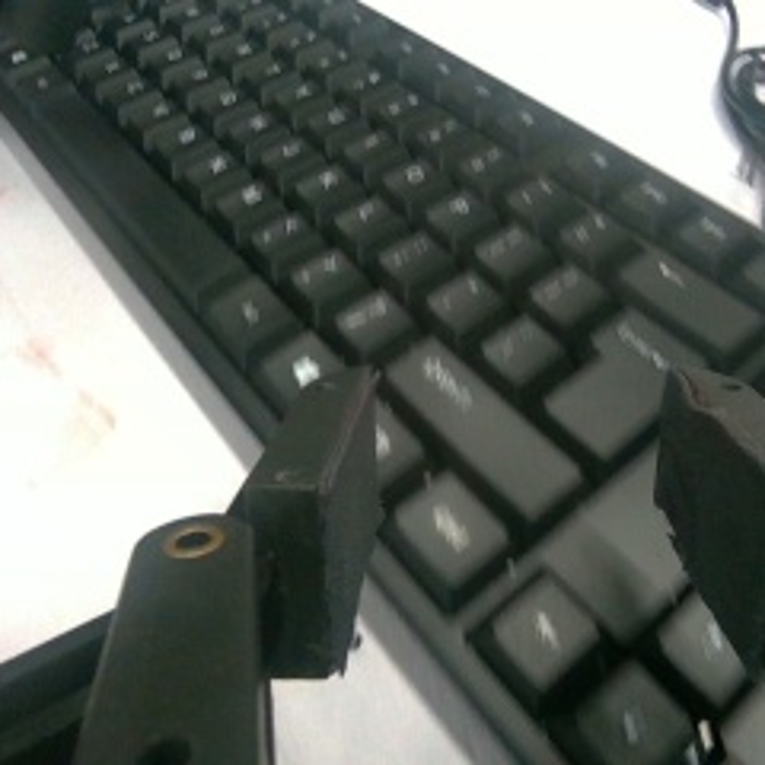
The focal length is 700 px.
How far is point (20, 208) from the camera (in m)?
0.22
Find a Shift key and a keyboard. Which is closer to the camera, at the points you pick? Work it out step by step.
Shift key: at (470, 422), depth: about 13.9 cm
Keyboard: at (352, 211), depth: about 17.8 cm
Compare the depths: 13.9 < 17.8
Closer to the camera: Shift key
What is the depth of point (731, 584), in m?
0.08
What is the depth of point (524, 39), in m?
0.27
